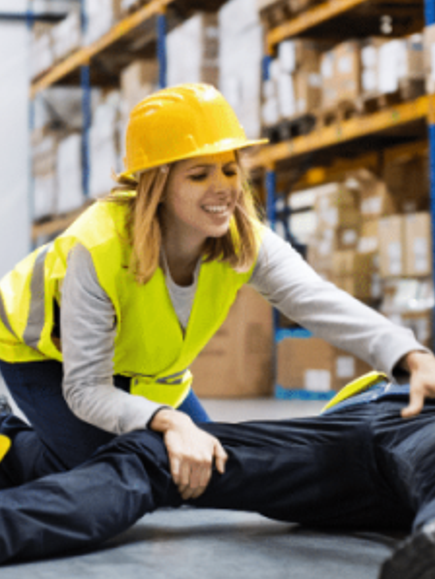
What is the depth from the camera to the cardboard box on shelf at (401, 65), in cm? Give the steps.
Edge pixels: (409, 36), (409, 96)
Physical span across the view ≈ 31.4 cm
Span in pixels = 96 − 36 = 60 px
Focal length ≈ 1260 px
Distance from the camera = focal length × physical span / span in pixels = 1260 × 31.4 / 60 = 659.4 cm
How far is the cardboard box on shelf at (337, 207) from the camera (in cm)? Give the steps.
Edge pixels: (337, 182), (337, 230)
Physical span across the view ≈ 29.1 cm
Span in pixels = 230 − 182 = 48 px
Distance from the camera = focal length × physical span / span in pixels = 1260 × 29.1 / 48 = 763.9 cm
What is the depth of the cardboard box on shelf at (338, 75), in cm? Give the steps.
Edge pixels: (339, 43), (340, 107)
Physical span across the view ≈ 36.8 cm
Span in pixels = √((340 − 339)² + (107 − 43)²) = 64 px
Distance from the camera = focal length × physical span / span in pixels = 1260 × 36.8 / 64 = 724.5 cm
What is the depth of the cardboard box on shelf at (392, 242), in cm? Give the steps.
Edge pixels: (390, 215), (390, 277)
Physical span across the view ≈ 34.5 cm
Span in pixels = 277 − 215 = 62 px
Distance from the camera = focal length × physical span / span in pixels = 1260 × 34.5 / 62 = 701.1 cm
